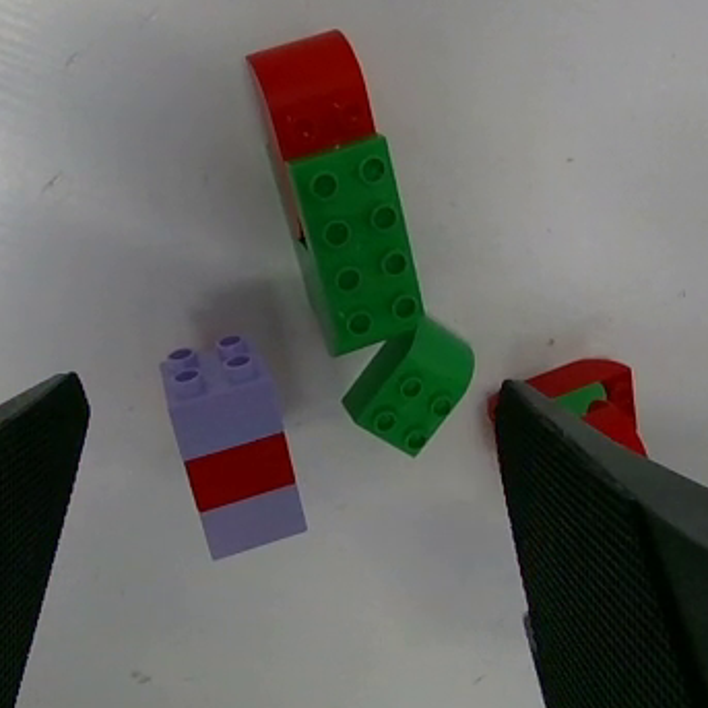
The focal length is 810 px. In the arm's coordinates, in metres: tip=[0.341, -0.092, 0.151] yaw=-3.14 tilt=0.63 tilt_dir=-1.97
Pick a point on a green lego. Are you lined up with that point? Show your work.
Green lego: pixel (411, 387)
Going straight down, the gripper lands at: (192, 224)
Gap right in the picture ≈ 0.077 m
Gap up in the picture ≈ -0.062 m
Picture right, in the arm's axes = (cos(yaw), sin(yaw)) = (cos(-3.14), sin(-3.14)) = (-1.000, -0.002)
Picture up, in the arm's axes = (-sin(yaw), cos(yaw)) = (0.002, -1.000)
Move = gap right × picture right + gap up × picture up = 0.077 × (-1.000, -0.002) + (-0.062) × (0.002, -1.000) = (-0.077, 0.062) m
New position = tip + move = (0.341, -0.092) + (-0.077, 0.062) = (0.264, -0.030) m
Distance to move = √((-0.077)² + 0.062²) = 0.099 m
Lined up (within 0.02 m)? 0.099 ≥ 0.02, so no
